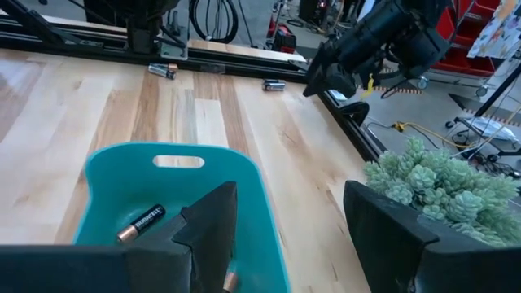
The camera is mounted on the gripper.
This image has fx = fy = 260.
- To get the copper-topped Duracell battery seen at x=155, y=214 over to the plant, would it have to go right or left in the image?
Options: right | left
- right
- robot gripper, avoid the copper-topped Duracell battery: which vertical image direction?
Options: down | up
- up
